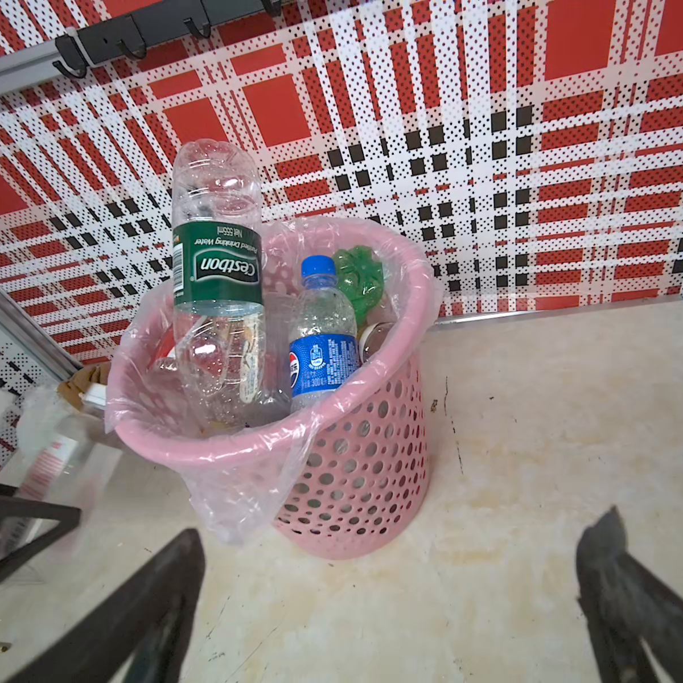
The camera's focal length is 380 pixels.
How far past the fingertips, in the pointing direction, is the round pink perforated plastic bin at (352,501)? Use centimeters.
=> 16.7
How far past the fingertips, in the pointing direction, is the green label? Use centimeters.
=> 22.1
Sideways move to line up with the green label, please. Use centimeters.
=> 12.8 left
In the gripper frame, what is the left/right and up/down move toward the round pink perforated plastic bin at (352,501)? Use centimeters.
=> 2.8 left / 17.1 down
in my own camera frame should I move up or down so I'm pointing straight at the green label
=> up
